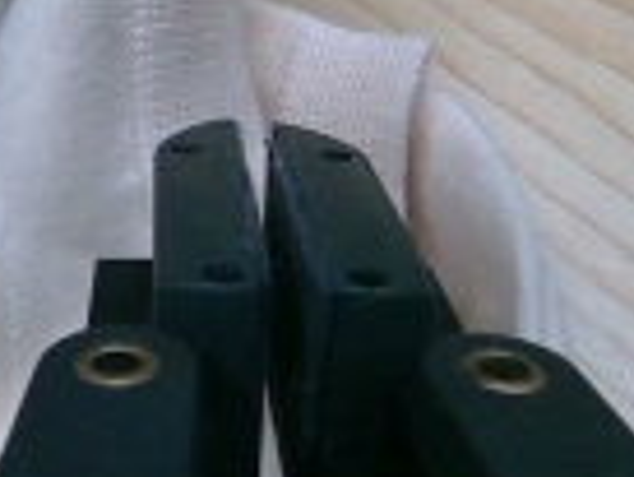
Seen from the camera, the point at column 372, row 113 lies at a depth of one hundred twenty millimetres.
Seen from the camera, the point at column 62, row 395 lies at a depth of sixty-one millimetres.
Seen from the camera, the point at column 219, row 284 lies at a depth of seventy-two millimetres.
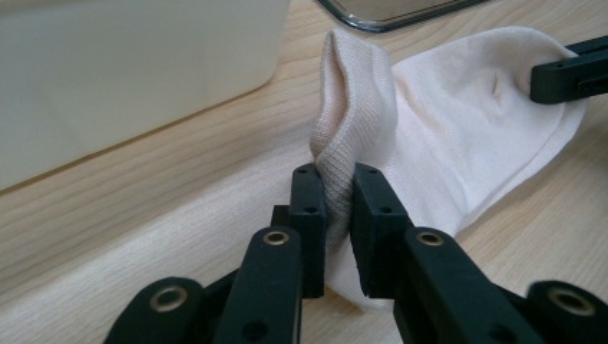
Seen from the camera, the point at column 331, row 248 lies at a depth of one hundred one millimetres.
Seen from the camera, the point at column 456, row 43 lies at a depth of one hundred seventy-seven millimetres.
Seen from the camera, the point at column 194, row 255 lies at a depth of one hundred twenty-eight millimetres.
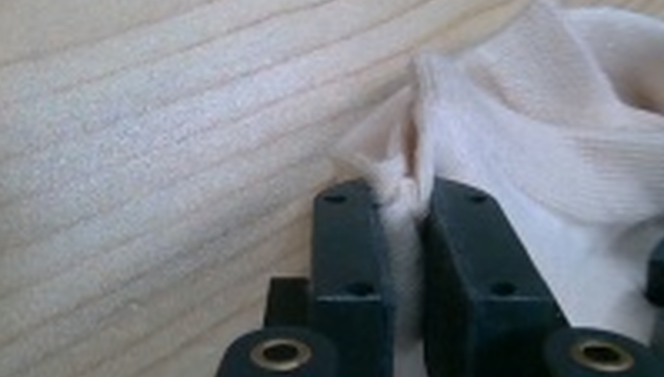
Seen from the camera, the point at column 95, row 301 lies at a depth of one hundred eight millimetres.
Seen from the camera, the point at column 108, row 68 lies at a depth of one hundred twenty-five millimetres.
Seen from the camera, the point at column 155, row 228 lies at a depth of one hundred sixteen millimetres.
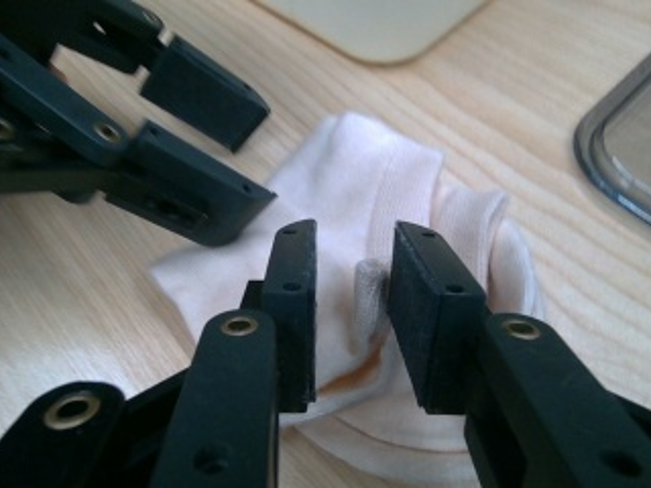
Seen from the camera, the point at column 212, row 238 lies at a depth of one hundred twenty-four millimetres.
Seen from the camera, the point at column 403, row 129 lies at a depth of one hundred seventy-four millimetres.
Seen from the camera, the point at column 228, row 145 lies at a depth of one hundred sixty-six millimetres.
